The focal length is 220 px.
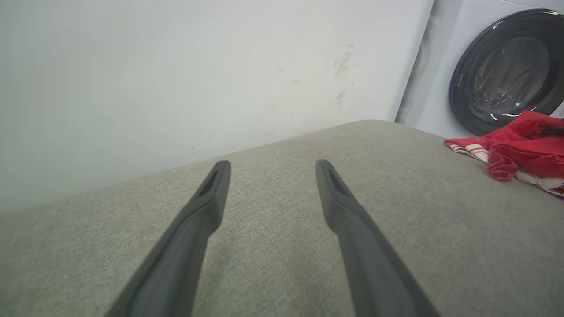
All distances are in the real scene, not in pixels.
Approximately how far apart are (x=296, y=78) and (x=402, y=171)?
0.36m

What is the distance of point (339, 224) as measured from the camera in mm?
78

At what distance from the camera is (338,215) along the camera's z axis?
0.08m

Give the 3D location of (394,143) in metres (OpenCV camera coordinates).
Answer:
(0.196, -0.013, 0.372)

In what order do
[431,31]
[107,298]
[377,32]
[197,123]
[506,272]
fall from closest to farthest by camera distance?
[107,298] < [506,272] < [197,123] < [377,32] < [431,31]

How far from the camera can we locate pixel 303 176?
25.4 centimetres

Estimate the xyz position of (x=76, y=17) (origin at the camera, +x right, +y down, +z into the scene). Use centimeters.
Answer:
(-26.1, -17.1, 26.1)

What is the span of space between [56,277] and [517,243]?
1.174 feet

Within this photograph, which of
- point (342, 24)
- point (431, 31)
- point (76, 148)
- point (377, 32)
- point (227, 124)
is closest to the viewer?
point (76, 148)

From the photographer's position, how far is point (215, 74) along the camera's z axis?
408 mm

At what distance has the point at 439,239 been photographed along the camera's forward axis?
6.99 inches

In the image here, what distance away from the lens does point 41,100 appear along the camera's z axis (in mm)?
267

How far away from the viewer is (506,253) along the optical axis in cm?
16.9

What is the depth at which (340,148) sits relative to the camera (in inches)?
13.19

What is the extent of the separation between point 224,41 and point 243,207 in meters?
0.33

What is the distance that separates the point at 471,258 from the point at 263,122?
0.44 metres

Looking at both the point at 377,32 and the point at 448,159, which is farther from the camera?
the point at 377,32

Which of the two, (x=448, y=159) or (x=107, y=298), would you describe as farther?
(x=448, y=159)

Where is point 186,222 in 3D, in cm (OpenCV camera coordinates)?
(-3.0, 2.2, 6.8)

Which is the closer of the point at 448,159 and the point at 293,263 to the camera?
the point at 293,263

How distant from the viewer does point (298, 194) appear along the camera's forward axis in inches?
8.69

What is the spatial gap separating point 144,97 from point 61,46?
11.4 centimetres

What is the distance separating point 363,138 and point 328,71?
298mm
